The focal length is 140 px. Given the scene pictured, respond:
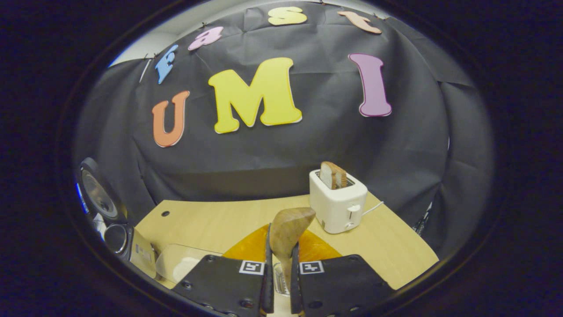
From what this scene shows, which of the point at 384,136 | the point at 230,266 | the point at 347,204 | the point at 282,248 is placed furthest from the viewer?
the point at 384,136

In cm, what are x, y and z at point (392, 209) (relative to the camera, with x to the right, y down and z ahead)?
(57.4, 21.8, 54.4)

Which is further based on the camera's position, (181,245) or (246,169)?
(246,169)

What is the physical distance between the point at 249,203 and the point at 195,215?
9.79 inches

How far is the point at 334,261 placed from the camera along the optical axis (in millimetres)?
68

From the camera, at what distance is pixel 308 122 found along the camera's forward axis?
46.4 cm

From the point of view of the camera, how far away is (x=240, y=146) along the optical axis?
534 millimetres

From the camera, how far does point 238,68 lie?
40.5cm

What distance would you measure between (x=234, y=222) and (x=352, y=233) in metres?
0.400

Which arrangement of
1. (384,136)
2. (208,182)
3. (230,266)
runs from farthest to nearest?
(208,182)
(384,136)
(230,266)

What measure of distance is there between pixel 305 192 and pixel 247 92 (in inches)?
19.54

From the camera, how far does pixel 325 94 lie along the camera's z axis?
41.1cm

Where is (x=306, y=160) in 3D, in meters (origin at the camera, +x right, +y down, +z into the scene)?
(0.100, -0.048, 0.523)

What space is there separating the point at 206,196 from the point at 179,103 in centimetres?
54.5

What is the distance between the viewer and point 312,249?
0.092m

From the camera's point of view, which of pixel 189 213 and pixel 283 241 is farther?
pixel 189 213

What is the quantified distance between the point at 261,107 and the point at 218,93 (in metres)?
0.199

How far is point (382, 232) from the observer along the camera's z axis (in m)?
0.320

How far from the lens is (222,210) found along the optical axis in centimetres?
55.5

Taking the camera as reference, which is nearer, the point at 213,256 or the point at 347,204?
the point at 213,256

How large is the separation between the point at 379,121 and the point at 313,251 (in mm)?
555

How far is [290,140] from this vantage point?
1.636ft

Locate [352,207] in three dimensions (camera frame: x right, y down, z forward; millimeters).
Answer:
(180, 100, 317)
